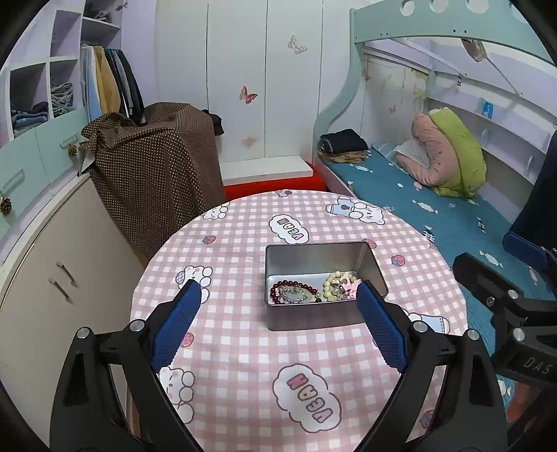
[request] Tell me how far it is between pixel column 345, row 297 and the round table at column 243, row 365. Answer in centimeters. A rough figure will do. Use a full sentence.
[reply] Measured point to point, pixel column 345, row 297 and the round table at column 243, row 365 are 17 centimeters apart.
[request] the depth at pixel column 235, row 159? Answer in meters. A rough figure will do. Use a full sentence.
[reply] From the viewpoint of this photo, pixel column 235, row 159 is 1.52 meters away.
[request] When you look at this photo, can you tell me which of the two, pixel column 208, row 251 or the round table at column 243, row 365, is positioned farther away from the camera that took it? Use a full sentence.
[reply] Seen from the camera, of pixel column 208, row 251 and the round table at column 243, row 365 the further one is pixel column 208, row 251.
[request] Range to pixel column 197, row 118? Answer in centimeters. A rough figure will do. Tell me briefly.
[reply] Pixel column 197, row 118 sits 88 centimeters from the camera.
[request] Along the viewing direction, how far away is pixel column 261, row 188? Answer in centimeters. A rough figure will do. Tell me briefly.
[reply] Pixel column 261, row 188 sits 135 centimeters from the camera.
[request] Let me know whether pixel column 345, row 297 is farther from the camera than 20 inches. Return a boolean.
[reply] False
